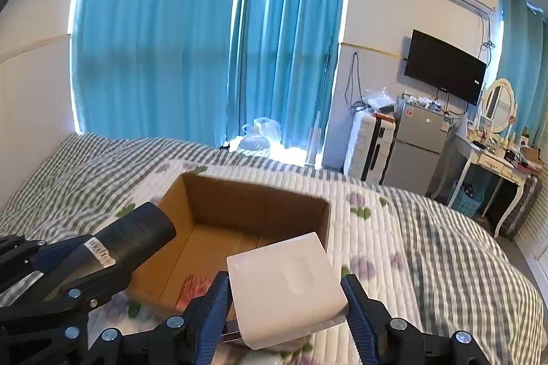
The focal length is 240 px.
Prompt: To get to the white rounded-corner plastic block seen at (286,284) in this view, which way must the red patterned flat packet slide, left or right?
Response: right

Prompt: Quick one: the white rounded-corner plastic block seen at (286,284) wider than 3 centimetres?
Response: yes

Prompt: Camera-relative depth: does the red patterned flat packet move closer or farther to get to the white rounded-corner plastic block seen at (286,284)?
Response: closer

